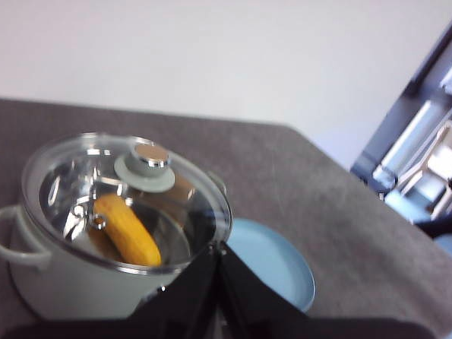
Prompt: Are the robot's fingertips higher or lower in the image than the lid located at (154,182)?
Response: lower

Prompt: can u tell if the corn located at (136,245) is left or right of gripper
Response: left

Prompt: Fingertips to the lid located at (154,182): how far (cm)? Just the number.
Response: 25.0

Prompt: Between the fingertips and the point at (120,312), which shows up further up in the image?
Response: the fingertips

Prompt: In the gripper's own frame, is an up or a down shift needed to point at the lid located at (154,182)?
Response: down

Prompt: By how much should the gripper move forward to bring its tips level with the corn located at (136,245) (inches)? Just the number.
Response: 9.8

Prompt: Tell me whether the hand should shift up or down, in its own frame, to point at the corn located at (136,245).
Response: down

